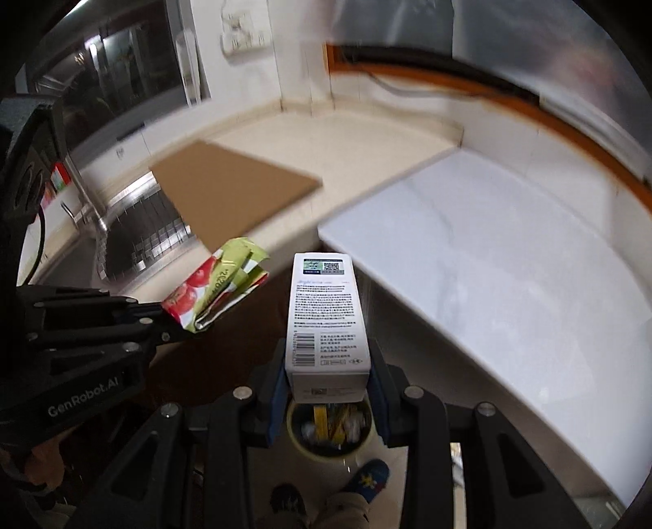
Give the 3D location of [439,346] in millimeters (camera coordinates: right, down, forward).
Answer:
(94, 56, 189)

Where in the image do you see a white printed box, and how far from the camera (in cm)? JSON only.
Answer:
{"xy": [328, 321], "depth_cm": 11.2}

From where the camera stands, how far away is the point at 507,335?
0.564 feet

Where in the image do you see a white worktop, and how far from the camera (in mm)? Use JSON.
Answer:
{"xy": [509, 277], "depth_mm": 208}

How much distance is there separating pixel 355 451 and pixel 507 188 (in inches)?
26.21

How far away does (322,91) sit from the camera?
21.78 inches

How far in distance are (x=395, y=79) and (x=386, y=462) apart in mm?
1100

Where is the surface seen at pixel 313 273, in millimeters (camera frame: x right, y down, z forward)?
(-8, -3, 139)

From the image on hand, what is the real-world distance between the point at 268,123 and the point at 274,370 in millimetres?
670

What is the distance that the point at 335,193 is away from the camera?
0.305 metres

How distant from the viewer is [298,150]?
1.341ft

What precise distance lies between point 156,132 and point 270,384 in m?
0.720

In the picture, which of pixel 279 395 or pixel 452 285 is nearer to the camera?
pixel 279 395

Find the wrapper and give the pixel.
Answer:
(215, 285)

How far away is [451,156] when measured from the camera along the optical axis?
0.371 metres

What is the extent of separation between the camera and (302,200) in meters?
0.300

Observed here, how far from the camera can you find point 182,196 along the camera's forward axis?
0.348 meters

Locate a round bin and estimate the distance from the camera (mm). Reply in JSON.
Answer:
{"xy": [330, 431], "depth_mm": 679}

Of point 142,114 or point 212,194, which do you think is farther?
point 142,114

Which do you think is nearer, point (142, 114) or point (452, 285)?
point (452, 285)

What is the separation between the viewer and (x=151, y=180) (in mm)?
466
